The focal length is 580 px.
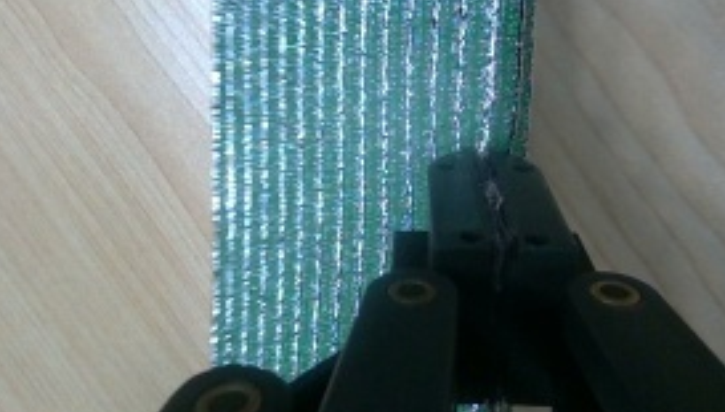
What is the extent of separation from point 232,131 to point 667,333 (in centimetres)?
12.9

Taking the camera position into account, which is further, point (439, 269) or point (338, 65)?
point (338, 65)

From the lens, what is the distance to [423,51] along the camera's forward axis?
0.432 feet

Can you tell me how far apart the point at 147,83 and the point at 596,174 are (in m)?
0.128

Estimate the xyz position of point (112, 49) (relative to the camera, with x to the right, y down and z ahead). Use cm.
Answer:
(-7.3, -4.6, 17.5)

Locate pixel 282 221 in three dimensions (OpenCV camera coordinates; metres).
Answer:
(-0.021, 0.004, 0.162)

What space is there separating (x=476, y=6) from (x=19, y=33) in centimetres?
14.3

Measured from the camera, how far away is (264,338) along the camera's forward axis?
17.0 cm

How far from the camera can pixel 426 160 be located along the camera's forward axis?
137 mm

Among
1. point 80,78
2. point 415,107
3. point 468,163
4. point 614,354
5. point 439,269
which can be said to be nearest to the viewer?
point 614,354

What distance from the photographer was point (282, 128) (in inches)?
6.17

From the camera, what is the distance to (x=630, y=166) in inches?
5.38

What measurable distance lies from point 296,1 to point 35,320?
132 mm

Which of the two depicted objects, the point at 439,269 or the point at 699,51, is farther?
the point at 699,51

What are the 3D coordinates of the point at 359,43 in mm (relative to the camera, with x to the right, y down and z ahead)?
(0, -40, 141)

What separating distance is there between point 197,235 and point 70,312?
52mm

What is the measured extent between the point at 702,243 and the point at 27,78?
0.650ft

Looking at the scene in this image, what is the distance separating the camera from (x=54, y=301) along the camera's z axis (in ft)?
0.633

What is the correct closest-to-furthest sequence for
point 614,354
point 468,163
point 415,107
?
point 614,354 < point 468,163 < point 415,107

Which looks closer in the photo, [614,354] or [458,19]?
[614,354]

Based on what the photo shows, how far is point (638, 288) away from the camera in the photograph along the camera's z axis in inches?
2.80

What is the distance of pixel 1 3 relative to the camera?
0.605 feet

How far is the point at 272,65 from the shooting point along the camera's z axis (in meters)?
0.155
